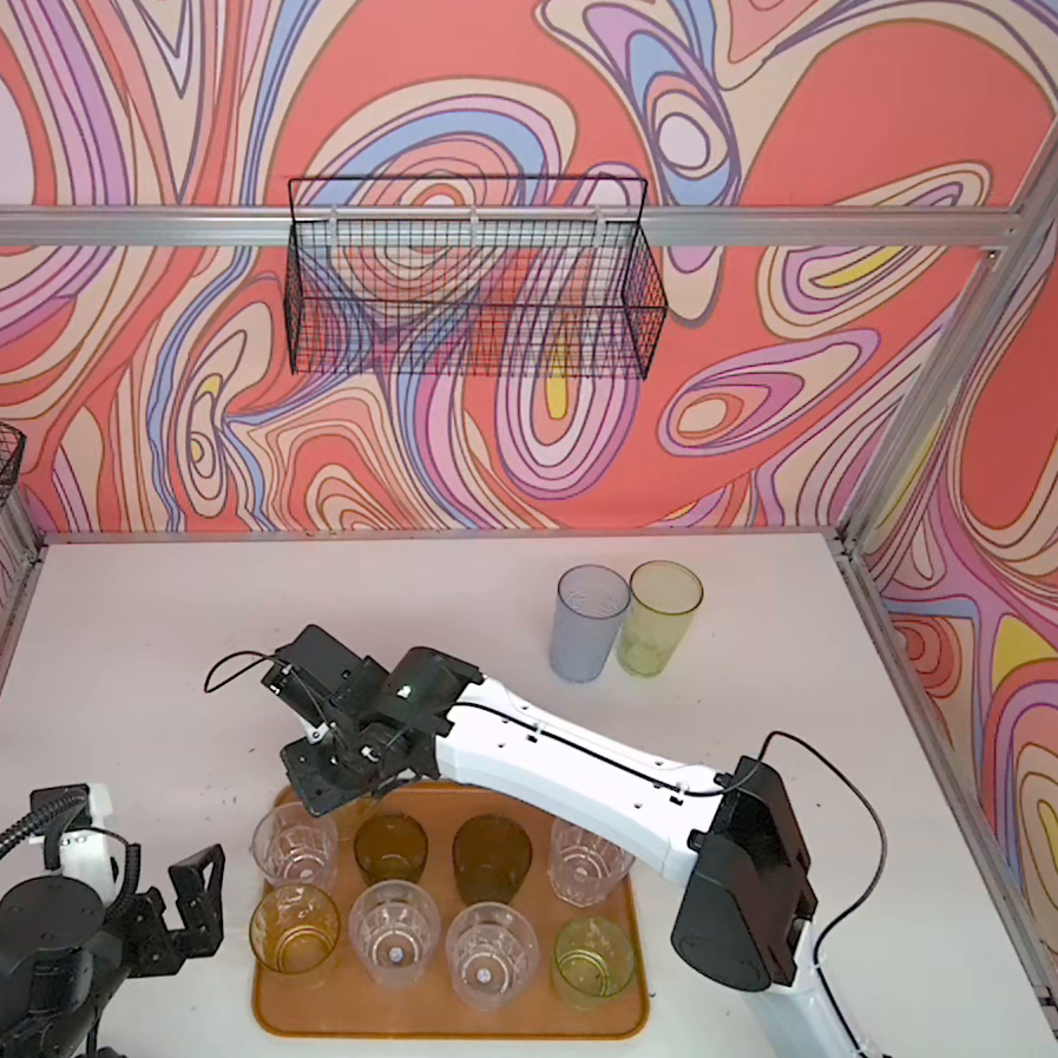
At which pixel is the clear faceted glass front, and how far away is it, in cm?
(394, 925), 87.0 cm
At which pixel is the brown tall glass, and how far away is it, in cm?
(491, 853), 85.6 cm
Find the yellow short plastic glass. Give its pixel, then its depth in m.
(294, 928), 0.870 m
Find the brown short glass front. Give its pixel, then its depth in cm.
(387, 845), 85.8 cm
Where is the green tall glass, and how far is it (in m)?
(664, 595), 0.983 m
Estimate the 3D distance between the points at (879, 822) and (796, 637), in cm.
62.3
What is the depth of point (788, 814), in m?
0.54
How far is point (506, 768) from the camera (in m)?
0.56
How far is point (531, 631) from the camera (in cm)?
111.9
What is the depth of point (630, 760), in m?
0.54
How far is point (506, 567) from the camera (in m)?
1.25
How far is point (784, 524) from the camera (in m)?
1.28
